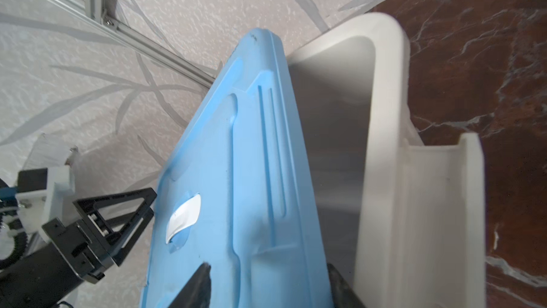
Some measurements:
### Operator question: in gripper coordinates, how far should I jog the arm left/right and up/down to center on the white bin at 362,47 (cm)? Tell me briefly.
Shift 6.2 cm right and 8.7 cm up.

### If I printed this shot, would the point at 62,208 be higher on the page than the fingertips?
Yes.

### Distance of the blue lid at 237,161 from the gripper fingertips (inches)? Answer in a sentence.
The blue lid at 237,161 lies roughly 2.8 in from the fingertips.

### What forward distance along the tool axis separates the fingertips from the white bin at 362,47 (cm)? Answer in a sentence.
The along-axis distance from the fingertips to the white bin at 362,47 works out to 7.5 cm.

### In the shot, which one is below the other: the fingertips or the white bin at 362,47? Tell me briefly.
The fingertips appear below the white bin at 362,47 in the shot.

